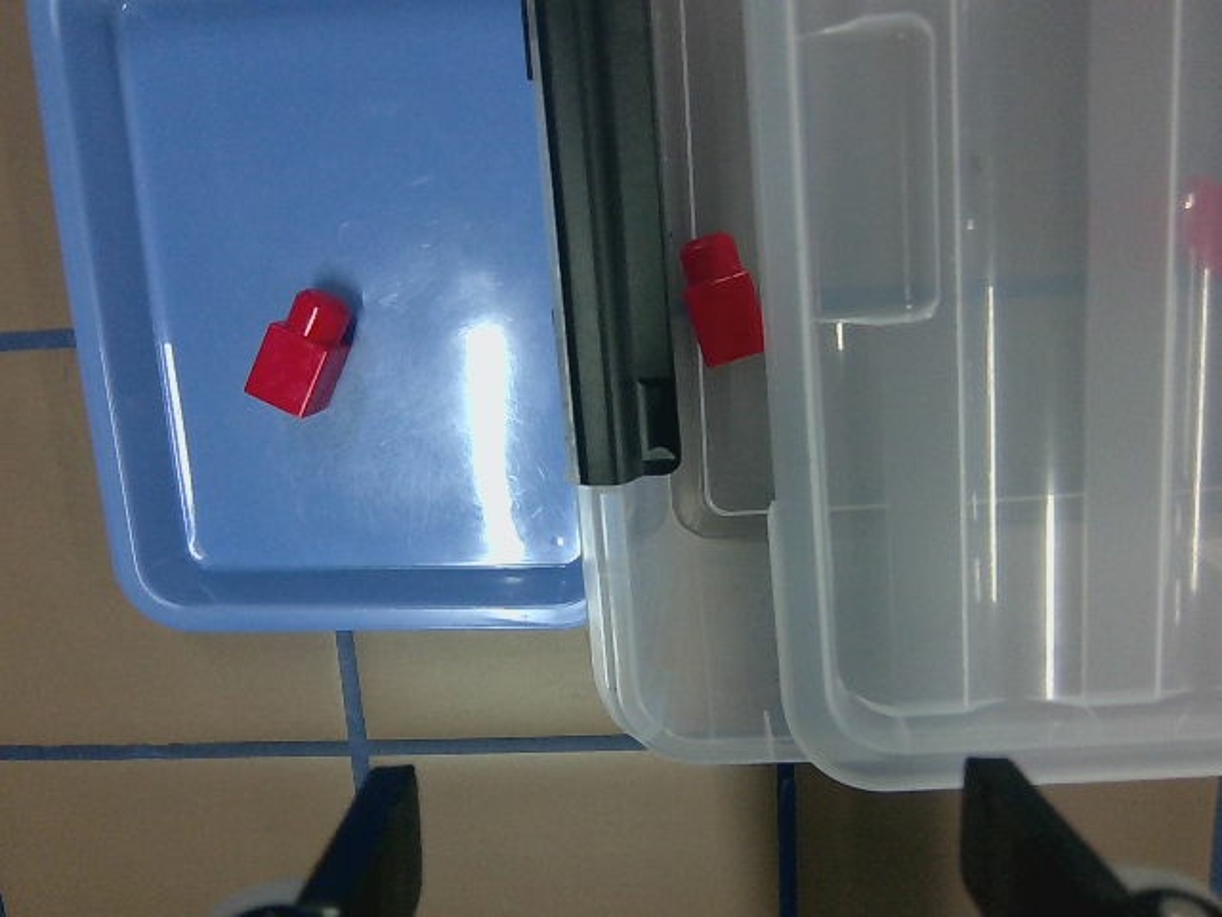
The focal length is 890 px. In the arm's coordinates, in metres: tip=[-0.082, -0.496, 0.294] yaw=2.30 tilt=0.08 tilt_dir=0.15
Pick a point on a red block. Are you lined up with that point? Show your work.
Red block: at (298, 363)
Going straight down, the gripper lands at: (670, 467)
Gap right in the image ~ -0.175 m
Gap up in the image ~ 0.059 m
Image right, in the arm's axes = (cos(yaw), sin(yaw)) = (cos(2.30), sin(2.30)) = (-0.666, 0.746)
Image up, in the arm's axes = (-sin(yaw), cos(yaw)) = (-0.746, -0.666)
Move = gap right * image right + gap up * image up = -0.175 * (-0.666, 0.746) + 0.059 * (-0.746, -0.666) = (0.073, -0.170) m
Goal = tip + move = (-0.082, -0.496) + (0.073, -0.170) = (-0.009, -0.666) m
Length of the move = sqrt(0.073**2 + (-0.170)**2) = 0.185 m
Lined up (within 0.02 m)? 0.185 >= 0.02, so no
